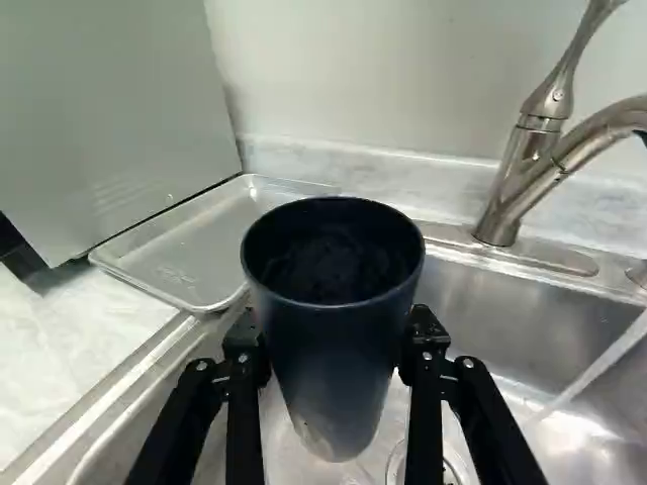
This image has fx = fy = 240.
Does the faucet at pixel column 510, row 192 appear deeper in the image than the sink basin at pixel column 505, row 324?
Options: No | Yes
No
What's the 3D distance the point at column 242, row 387 to the point at column 545, row 42?
Options: 1085mm | 322mm | 483mm | 724mm
483mm
How far does the shallow metal tray at pixel column 187, row 249 lie from the point of view of this shot?
Options: 776mm | 362mm
362mm
Quick sanity check: the point at column 588, row 384 more than 800mm out from the camera?
Options: No | Yes
No
What's the range from the camera to the point at column 242, row 387?
Options: 108mm | 159mm | 74mm
108mm
What's the range from the camera to the point at column 100, row 166?
Options: 145mm | 296mm | 601mm
296mm
Can you tell me which is farther away, the point at column 365, row 120 or the point at column 545, row 42?
Options: the point at column 365, row 120 | the point at column 545, row 42
the point at column 365, row 120
